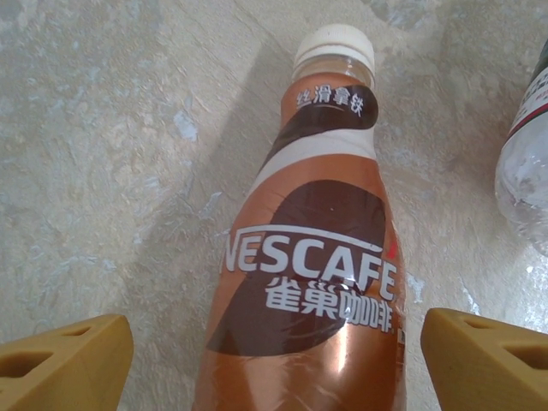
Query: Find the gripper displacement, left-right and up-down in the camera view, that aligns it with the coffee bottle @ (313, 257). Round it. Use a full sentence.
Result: The in-plane displacement between the gripper axis and the coffee bottle @ (313, 257) amounts to 0 inches to the right and 1 inch up.
